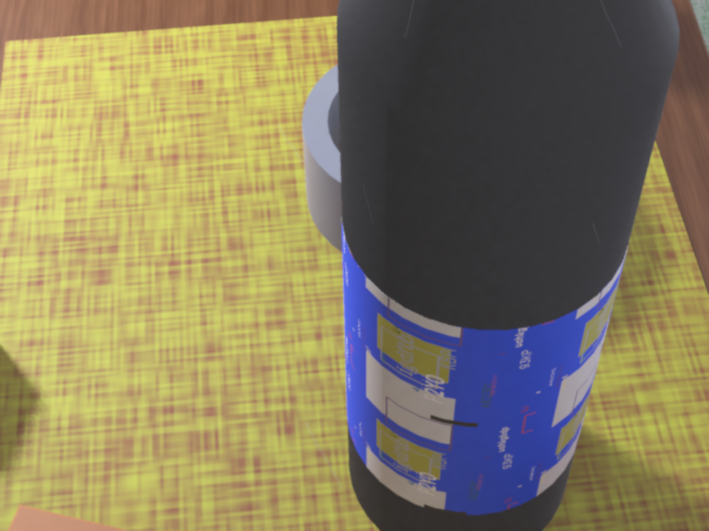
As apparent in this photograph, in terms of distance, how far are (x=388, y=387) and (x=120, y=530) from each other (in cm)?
11.6

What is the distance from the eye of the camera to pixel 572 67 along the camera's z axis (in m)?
0.29

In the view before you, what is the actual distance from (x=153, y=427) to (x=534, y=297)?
0.22 m

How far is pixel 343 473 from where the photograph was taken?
1.660 feet

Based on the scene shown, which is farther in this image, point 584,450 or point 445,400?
point 584,450

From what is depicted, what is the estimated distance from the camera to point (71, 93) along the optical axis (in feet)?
2.10

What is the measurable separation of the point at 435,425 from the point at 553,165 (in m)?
0.13

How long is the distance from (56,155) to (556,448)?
11.96 inches

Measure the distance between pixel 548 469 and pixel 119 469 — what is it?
0.18 meters

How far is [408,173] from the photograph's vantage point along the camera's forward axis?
31.9 cm

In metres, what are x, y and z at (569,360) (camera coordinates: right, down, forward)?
(0.066, 0.029, 0.386)

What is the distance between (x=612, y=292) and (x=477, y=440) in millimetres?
68

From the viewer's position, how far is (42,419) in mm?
523

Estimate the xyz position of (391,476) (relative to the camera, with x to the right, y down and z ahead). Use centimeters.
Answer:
(1.3, 7.5, 44.9)

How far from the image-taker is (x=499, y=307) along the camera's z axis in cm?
35.1

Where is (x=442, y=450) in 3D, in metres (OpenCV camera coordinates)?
(0.029, 0.061, 0.417)

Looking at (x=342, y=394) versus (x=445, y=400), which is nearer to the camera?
(x=445, y=400)

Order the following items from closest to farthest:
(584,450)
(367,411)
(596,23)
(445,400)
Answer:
1. (596,23)
2. (445,400)
3. (367,411)
4. (584,450)

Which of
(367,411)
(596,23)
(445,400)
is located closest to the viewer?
(596,23)

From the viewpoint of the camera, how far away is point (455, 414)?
397 mm

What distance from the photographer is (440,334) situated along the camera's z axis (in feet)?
1.20

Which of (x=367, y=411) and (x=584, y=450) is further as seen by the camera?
(x=584, y=450)

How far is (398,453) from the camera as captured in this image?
0.43 metres
